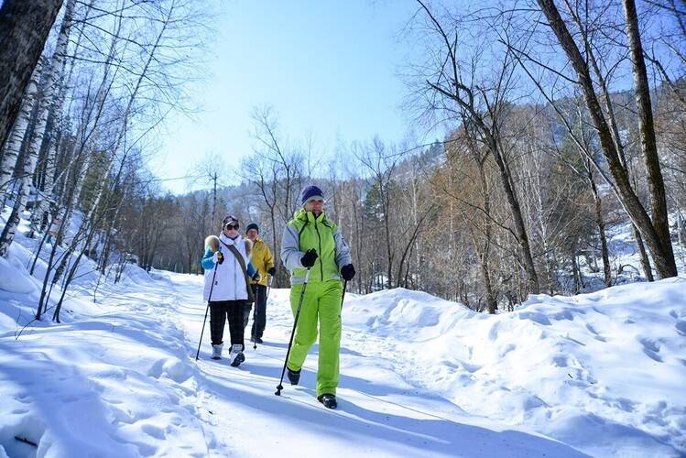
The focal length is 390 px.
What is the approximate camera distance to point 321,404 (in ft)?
12.1

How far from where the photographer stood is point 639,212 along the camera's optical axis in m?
6.02

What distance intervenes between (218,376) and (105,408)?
6.78 feet

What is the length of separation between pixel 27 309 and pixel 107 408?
6.15 meters

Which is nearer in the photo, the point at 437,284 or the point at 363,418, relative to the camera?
the point at 363,418

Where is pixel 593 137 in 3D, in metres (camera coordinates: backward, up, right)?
(-17.22, 4.03, 11.05)

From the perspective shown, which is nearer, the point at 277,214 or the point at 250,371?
the point at 250,371

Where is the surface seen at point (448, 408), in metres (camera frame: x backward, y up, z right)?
(-3.84, -1.77, 1.04)

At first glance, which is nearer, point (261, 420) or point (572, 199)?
point (261, 420)

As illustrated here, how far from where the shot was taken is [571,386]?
3.99 metres

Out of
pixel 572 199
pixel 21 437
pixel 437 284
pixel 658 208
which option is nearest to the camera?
pixel 21 437

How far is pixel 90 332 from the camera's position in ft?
15.4

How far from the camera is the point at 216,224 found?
192ft

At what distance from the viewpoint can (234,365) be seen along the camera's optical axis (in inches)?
200

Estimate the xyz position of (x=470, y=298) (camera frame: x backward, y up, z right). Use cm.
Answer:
(-2486, -441, 812)

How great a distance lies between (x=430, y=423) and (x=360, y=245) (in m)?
27.0

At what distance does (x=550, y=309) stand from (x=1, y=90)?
21.6ft

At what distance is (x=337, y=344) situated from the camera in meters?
3.88

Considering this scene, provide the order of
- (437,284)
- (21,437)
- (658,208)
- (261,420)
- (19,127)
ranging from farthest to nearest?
(437,284) > (19,127) > (658,208) > (261,420) > (21,437)

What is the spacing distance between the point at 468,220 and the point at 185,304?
35.7 feet

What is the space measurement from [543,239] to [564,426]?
15.0 m

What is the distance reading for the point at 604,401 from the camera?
3.71m

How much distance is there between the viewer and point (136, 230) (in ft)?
94.9
